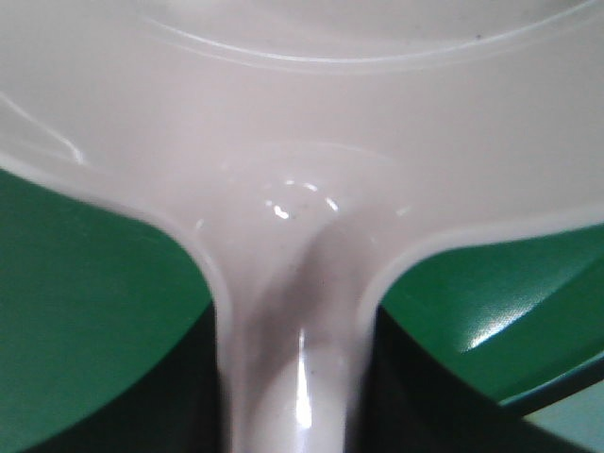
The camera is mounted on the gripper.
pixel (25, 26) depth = 110 mm.
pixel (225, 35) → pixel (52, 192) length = 85 mm.
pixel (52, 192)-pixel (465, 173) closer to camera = Pixel (465, 173).
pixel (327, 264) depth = 105 mm.
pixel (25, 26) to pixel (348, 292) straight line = 97 mm.
